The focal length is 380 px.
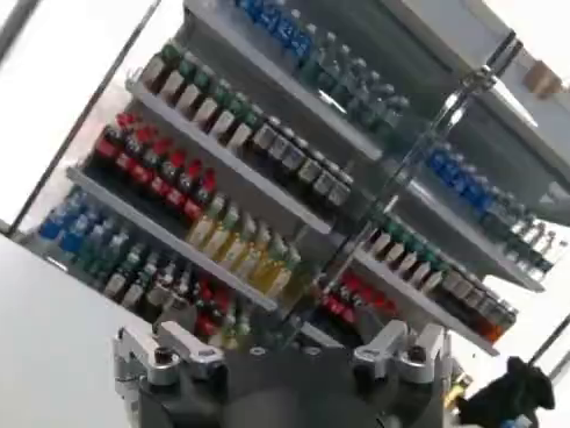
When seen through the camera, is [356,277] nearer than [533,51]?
Yes

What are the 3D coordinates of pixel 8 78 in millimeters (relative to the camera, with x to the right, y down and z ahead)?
(-1291, -632, 1688)

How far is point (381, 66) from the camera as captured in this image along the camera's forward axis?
162.6 centimetres

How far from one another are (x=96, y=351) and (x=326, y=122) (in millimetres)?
1204

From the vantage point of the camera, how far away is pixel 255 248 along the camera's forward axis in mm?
1435

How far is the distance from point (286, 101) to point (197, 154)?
431 millimetres

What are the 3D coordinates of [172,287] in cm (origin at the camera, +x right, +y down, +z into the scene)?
(-41.8, 27.3, 138.7)

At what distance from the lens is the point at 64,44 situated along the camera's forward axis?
5.587 feet

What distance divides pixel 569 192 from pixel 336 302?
1089 millimetres

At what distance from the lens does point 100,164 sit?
1.295 metres

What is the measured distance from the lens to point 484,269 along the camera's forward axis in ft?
6.469

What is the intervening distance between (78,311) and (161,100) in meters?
0.931

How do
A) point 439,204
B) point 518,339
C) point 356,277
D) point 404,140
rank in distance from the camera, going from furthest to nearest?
point 518,339 → point 356,277 → point 439,204 → point 404,140

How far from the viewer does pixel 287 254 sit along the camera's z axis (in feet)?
4.861

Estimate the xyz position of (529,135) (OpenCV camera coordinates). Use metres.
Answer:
(0.893, -0.287, 1.473)

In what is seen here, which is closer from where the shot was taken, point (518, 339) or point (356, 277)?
point (356, 277)

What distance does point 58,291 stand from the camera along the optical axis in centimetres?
53.5

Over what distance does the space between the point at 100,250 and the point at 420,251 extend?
1.244 m

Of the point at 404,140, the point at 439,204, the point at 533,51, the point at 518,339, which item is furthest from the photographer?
the point at 518,339

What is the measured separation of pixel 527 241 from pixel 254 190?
3.968ft

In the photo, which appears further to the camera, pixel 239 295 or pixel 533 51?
pixel 533 51

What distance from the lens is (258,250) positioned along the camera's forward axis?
1436 millimetres

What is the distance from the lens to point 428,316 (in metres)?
2.000
